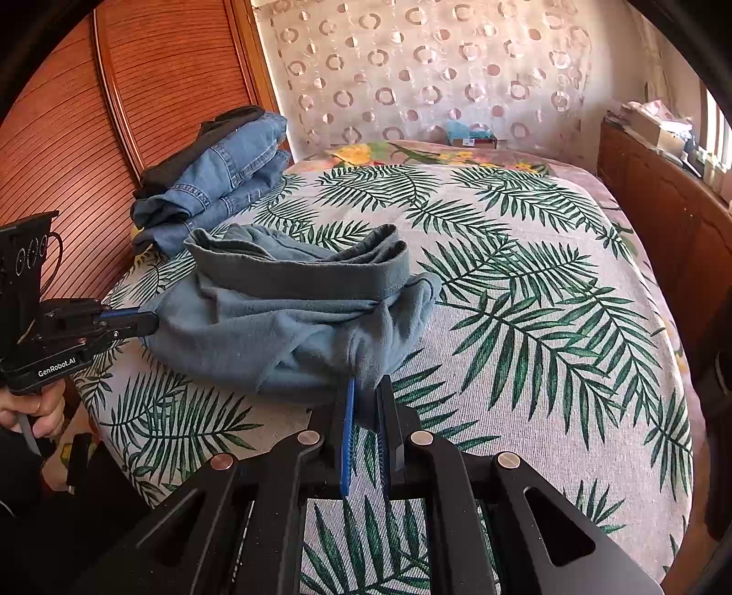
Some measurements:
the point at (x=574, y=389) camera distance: 12.6 cm
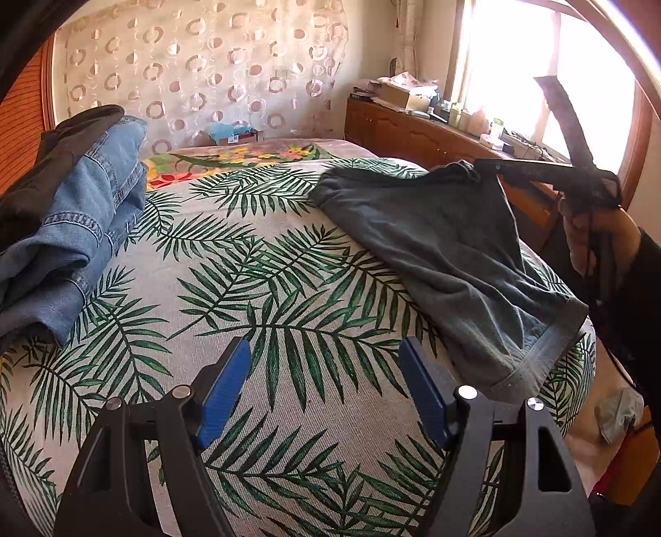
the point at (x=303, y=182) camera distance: 33.4 cm
